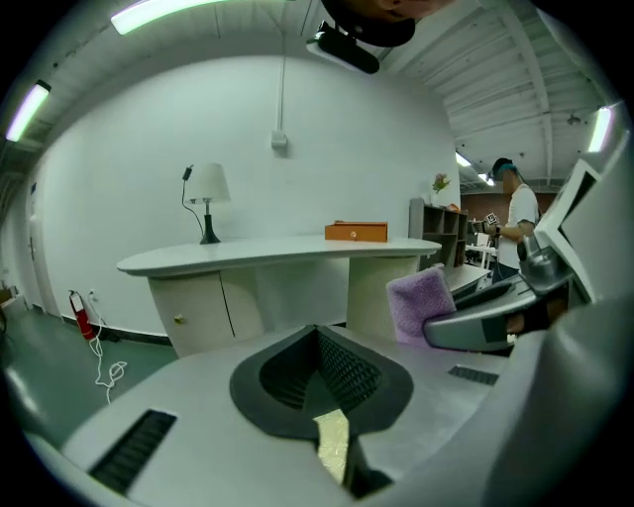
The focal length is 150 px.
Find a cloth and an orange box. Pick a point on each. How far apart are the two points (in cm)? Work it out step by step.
Cloth: pixel (419, 298), depth ≈ 12.1 cm
Orange box: pixel (342, 231), depth ≈ 56.8 cm
Difference in the image plane ≈ 13.1 cm
Depth difference = 56.8 − 12.1 = 44.7 cm
Straight-line distance = √(difference in the image plane² + depth difference²) = √(13.1² + 44.7²) = 46.6 cm
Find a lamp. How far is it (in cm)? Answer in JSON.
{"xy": [208, 187], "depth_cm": 52.2}
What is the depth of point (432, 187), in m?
1.061
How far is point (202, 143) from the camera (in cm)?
64.2
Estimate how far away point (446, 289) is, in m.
0.110
